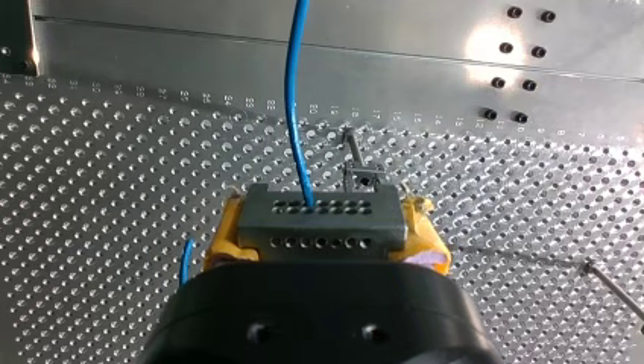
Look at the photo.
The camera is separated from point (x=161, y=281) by 49.7 centimeters.
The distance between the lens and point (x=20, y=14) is 39.0 centimeters.
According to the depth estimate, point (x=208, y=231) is 47.5 centimeters from the camera.
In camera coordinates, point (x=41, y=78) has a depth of 41.4 centimeters.
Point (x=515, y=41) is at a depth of 40.9 centimeters.
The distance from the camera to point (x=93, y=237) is 47.6 centimeters.
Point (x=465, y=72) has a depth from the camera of 41.8 centimeters.
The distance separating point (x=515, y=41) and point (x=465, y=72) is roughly 4.9 centimeters.
